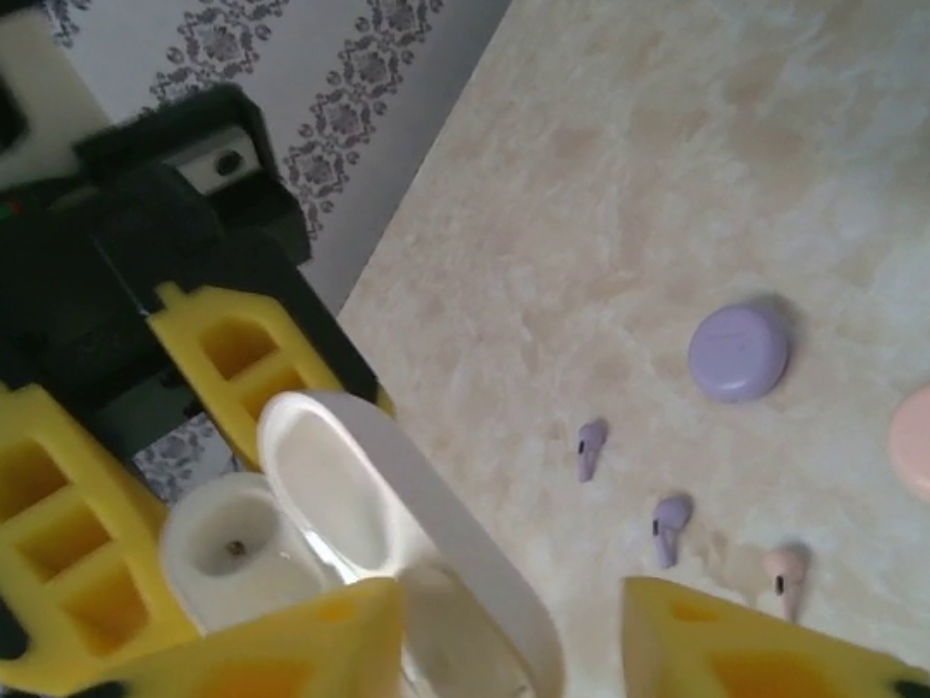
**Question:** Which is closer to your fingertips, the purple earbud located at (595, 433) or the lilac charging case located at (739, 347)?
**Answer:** lilac charging case

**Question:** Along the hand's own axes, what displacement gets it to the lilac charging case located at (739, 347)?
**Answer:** right by 111 mm; down by 65 mm; forward by 223 mm

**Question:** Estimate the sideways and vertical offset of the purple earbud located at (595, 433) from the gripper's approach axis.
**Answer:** right by 50 mm; down by 139 mm

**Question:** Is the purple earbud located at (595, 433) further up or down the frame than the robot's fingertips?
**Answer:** up

